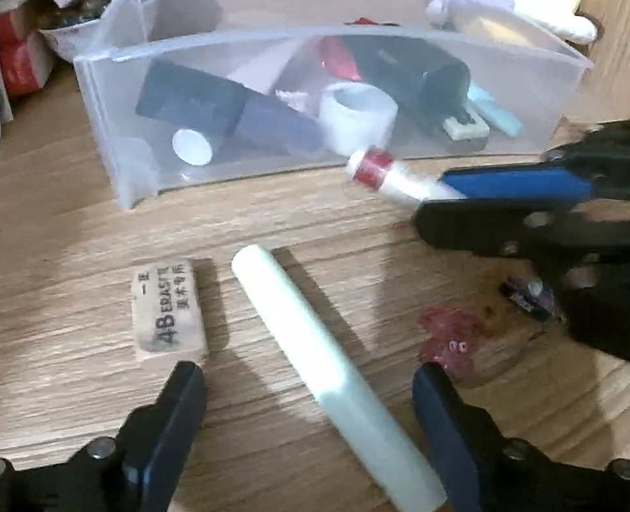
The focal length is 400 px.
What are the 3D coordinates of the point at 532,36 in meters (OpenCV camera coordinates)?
(0.144, -0.146, 0.207)

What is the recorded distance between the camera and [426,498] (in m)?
0.09

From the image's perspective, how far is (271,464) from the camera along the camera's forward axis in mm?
108

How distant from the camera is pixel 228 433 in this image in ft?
0.37

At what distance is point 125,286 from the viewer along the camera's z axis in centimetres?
14.5

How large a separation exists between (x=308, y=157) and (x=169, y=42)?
8.8cm

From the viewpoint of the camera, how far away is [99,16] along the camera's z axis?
21.8 cm

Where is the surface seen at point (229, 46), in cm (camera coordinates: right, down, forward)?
(-3.1, -7.6, 12.9)

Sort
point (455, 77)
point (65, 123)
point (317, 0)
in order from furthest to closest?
point (317, 0) → point (65, 123) → point (455, 77)

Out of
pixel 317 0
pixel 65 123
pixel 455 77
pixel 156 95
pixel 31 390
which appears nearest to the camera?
pixel 31 390

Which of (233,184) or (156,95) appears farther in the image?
(233,184)

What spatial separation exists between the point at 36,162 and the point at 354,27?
195mm

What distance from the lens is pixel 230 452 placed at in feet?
0.36

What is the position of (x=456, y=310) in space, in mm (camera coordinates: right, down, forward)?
(55, 21, 148)

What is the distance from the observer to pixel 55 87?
0.26 m

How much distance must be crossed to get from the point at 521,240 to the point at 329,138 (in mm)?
107

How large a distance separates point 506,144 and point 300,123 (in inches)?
5.08

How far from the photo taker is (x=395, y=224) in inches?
6.92

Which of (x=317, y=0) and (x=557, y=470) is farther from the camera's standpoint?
(x=317, y=0)

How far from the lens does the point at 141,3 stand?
0.717ft

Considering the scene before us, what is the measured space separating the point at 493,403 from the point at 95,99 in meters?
0.18

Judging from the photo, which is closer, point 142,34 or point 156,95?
point 156,95

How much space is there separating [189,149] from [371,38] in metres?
0.09
